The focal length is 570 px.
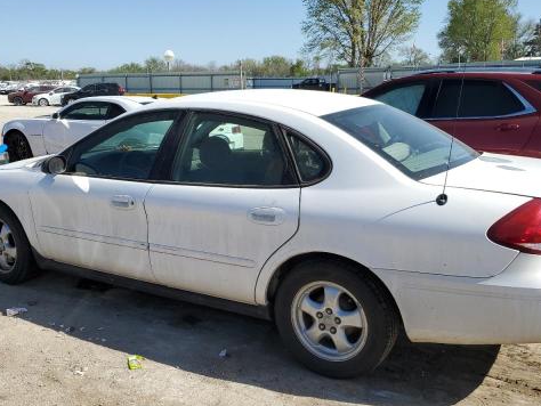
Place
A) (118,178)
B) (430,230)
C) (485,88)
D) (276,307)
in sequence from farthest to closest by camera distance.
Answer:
(485,88), (118,178), (276,307), (430,230)

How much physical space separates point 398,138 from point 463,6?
61.5 metres

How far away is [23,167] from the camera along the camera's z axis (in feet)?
15.9

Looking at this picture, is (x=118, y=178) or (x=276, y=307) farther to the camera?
(x=118, y=178)

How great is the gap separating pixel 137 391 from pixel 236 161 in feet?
4.94

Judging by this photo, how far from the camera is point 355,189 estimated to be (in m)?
3.14

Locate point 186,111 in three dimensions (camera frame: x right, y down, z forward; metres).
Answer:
(-0.56, -0.62, 3.91)

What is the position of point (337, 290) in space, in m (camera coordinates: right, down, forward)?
(0.37, 0.49, 3.18)

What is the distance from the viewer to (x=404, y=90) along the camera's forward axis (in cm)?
700

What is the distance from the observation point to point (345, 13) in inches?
1884

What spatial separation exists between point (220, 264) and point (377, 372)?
1.16 metres

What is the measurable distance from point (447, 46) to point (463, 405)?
65.0 metres

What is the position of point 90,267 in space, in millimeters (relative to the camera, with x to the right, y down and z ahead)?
(-1343, 483, 4301)

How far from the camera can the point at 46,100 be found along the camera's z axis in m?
43.9

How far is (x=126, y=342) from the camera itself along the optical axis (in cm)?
388

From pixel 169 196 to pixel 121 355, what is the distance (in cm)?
107

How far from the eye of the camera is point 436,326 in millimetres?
2967

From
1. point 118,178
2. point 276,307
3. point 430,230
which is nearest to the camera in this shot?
point 430,230

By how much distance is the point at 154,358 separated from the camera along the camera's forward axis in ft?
12.0

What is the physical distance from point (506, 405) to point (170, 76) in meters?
48.0

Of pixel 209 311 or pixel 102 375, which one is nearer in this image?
pixel 102 375

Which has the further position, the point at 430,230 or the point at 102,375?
the point at 102,375

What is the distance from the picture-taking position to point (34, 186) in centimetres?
451
